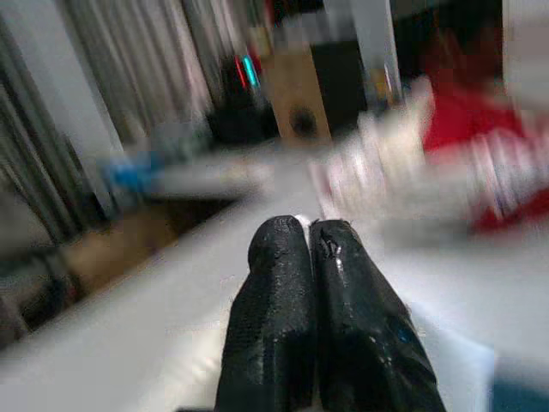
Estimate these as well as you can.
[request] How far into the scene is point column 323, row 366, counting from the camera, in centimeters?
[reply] 6.3 cm
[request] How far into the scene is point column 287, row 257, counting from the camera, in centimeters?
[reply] 7.2 cm
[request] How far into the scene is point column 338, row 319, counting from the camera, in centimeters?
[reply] 6.0 cm
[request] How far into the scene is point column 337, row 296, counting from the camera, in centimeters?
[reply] 6.4 cm
